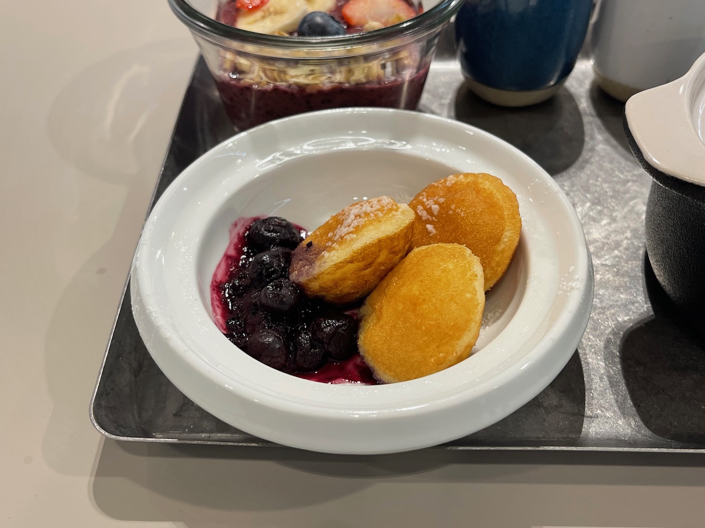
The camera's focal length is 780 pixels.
closer one (the blueberry compote, the bowl rim near (431,404)):
The bowl rim
the blueberry compote near (281,308) / the bowl rim near (431,404) distance:
83 mm
the glossy blueberry near (273,233) camera depth:
370 mm
